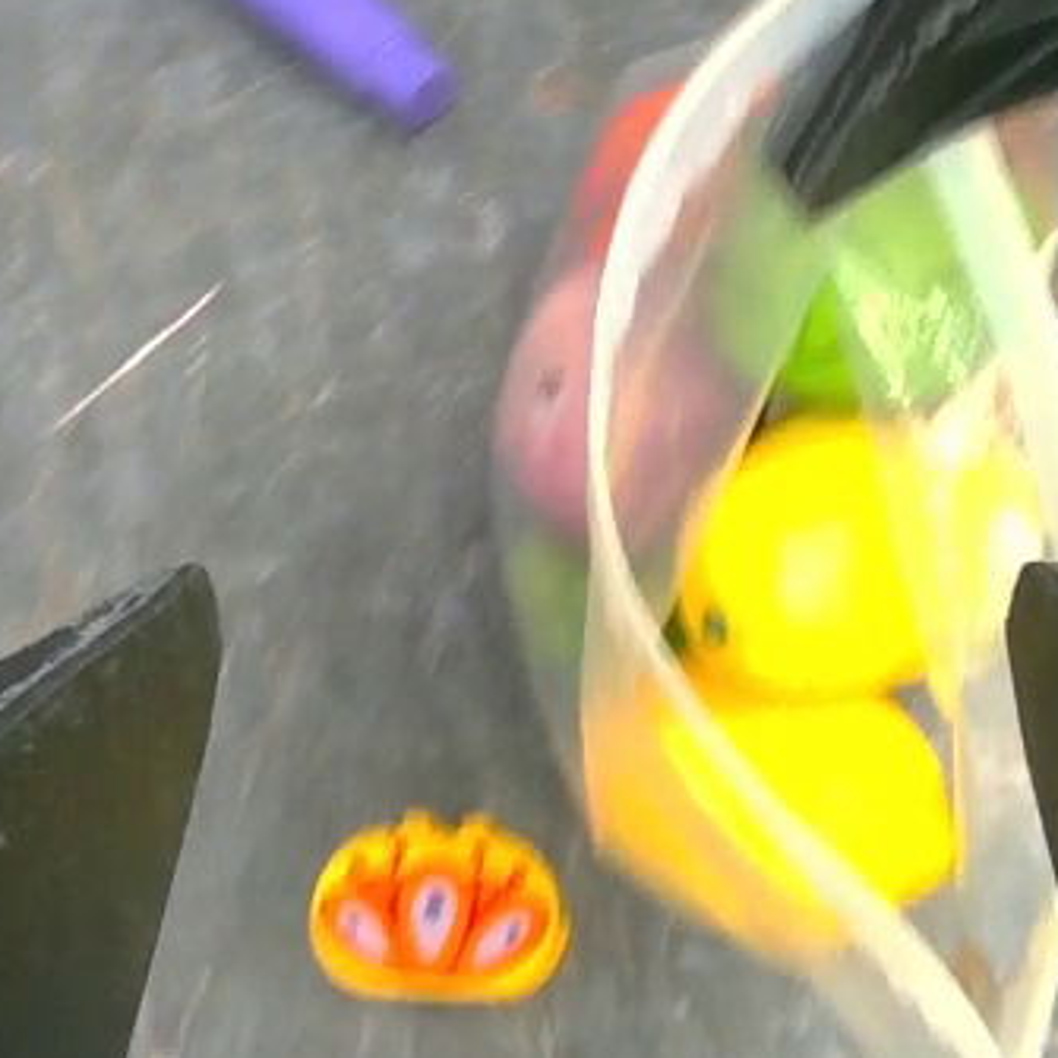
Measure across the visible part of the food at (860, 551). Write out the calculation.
True size ≈ 5.5 cm
Opposite edges: (849, 695), (871, 425)
Apparent size = √((871 - 849)² + (695 - 425)²) = 271 px
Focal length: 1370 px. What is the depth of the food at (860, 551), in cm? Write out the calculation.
Depth = focal length · true size / apparent size = 1370 · 5.5 / 271 = 27.8 cm
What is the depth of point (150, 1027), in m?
0.369
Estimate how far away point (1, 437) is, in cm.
44.3
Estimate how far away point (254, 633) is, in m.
0.412
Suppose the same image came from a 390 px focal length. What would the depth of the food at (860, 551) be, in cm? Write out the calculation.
Depth = focal length · true size / apparent size = 390 · 5.5 / 271 = 7.9 cm
